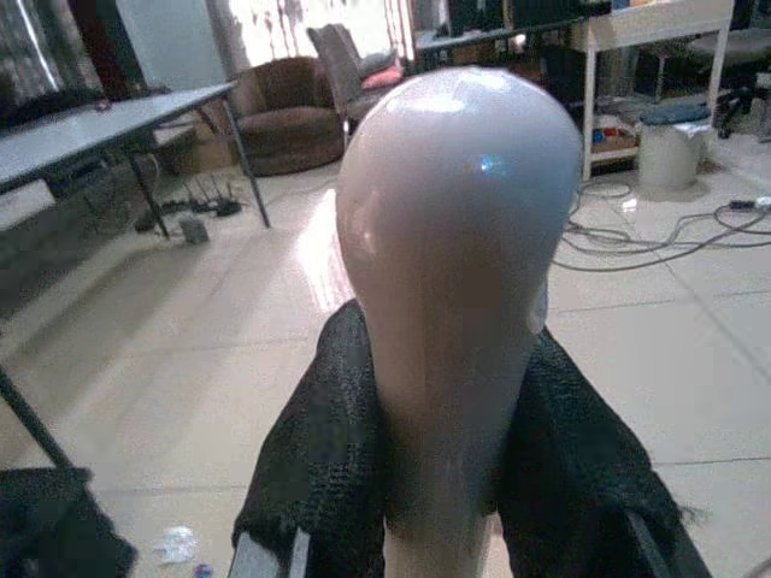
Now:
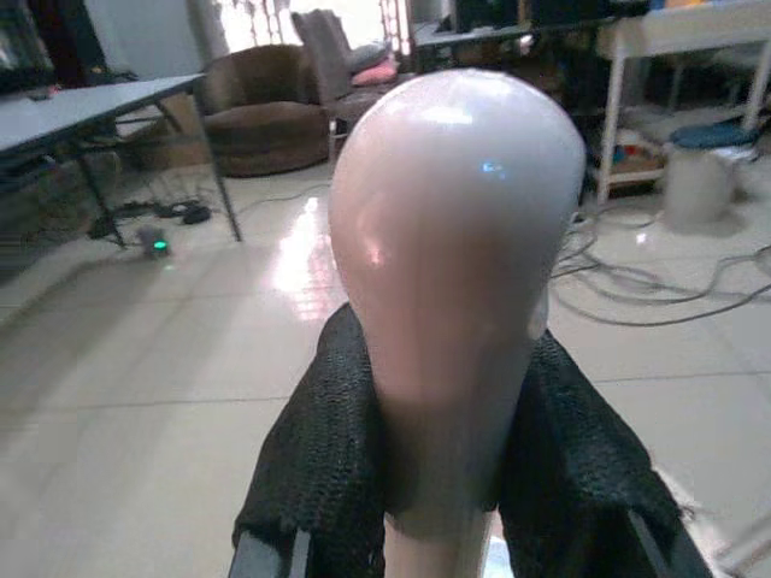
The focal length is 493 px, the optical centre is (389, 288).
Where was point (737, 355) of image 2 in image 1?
[687, 288]
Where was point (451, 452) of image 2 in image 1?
on the gripper
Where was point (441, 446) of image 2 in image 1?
on the gripper
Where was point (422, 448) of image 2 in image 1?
on the gripper
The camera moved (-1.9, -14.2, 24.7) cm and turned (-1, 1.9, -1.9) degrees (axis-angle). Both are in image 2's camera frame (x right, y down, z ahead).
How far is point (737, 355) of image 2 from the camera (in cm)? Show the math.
Match in image 1: (687, 288)
Lens distortion: small
Without the rotation = (687, 288) rotated by (1, -1.9, 1.9) degrees = (665, 289)
Parallax in x = 665 - 737 = -72 px
Pixels from centre = 665 - 389 = 276 px
Depth = (focal length × move right - pixels from centre × move ahead) / parallax = (493 × (-1.9) - 276 × 24.7) / (-72) = (-936.7 - 6817.2) / (-72) = -7753.9 / (-72) = 107.7 cm
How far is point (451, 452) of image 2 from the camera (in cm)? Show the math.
Match in image 1: it moves with the camera, so can't triangulate
Estimated depth ≈ 6.6 cm
